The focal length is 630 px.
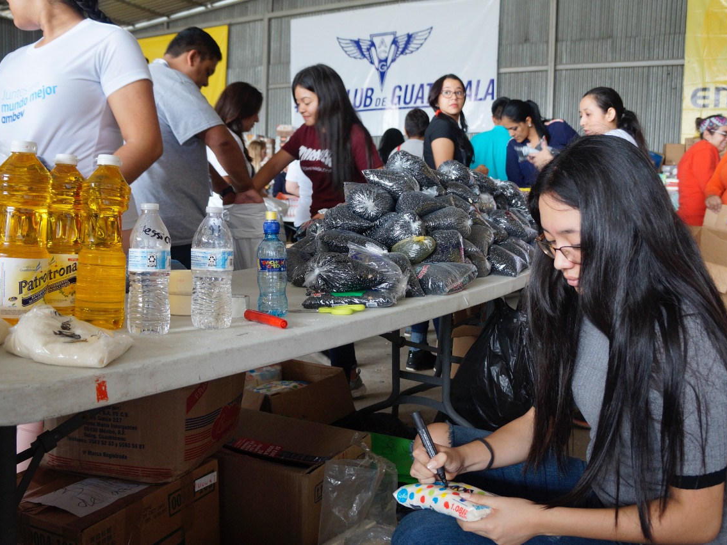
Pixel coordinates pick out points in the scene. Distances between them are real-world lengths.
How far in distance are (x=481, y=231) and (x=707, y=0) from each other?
26.1 ft

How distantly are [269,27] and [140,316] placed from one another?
11842mm

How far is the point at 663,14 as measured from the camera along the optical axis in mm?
8687

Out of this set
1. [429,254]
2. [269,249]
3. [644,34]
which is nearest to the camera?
[269,249]

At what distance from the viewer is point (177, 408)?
1.33 meters

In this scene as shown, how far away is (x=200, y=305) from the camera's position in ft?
4.22

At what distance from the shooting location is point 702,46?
323 inches

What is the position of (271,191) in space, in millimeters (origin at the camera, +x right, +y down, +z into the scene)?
(-1060, -935, 7279)

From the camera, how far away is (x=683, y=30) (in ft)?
27.9

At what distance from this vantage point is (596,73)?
9194 mm

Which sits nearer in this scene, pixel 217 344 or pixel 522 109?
pixel 217 344

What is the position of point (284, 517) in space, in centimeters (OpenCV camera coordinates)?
(-19, 60, 154)

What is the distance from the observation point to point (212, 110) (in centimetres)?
239

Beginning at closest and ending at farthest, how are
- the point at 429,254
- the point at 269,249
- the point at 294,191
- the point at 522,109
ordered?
the point at 269,249, the point at 429,254, the point at 522,109, the point at 294,191

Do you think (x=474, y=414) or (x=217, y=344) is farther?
(x=474, y=414)

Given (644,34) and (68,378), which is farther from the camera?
(644,34)

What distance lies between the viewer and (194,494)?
1433 millimetres

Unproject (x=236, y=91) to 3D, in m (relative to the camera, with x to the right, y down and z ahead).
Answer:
(-0.67, -0.95, 3.31)

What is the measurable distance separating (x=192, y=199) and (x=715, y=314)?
76.3 inches

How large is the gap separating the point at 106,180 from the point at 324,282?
1.92ft

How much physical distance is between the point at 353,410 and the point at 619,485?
1.48 m

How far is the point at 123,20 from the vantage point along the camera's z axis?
13537 millimetres

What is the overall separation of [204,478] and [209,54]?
1.84 m
